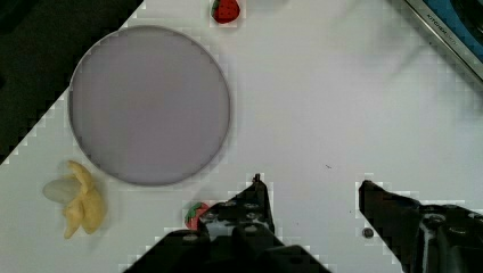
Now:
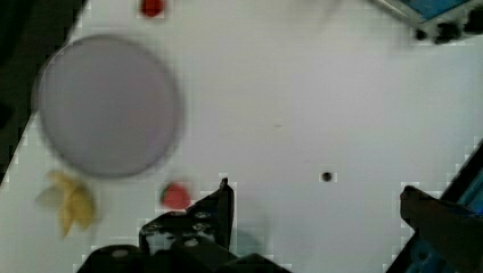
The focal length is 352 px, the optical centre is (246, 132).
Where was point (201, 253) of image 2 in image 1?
on the gripper
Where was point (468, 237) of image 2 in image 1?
on the gripper
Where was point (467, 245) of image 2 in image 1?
on the gripper
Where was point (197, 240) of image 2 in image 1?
on the gripper
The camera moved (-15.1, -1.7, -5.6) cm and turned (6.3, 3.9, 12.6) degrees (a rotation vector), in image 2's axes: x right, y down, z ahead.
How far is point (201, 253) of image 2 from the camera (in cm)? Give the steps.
Same point in image 1: it moves with the camera, so can't triangulate
Estimated depth ≈ 9.7 cm
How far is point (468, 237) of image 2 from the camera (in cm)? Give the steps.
Same point in image 1: it moves with the camera, so can't triangulate
Estimated depth ≈ 12.1 cm
